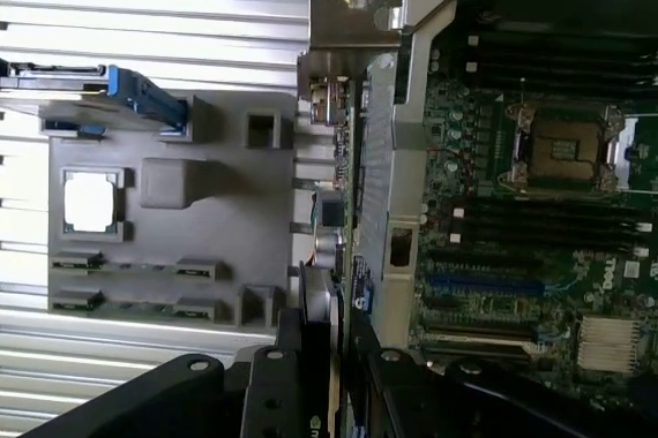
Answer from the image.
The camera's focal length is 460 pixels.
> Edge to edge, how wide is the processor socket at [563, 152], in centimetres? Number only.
8.0
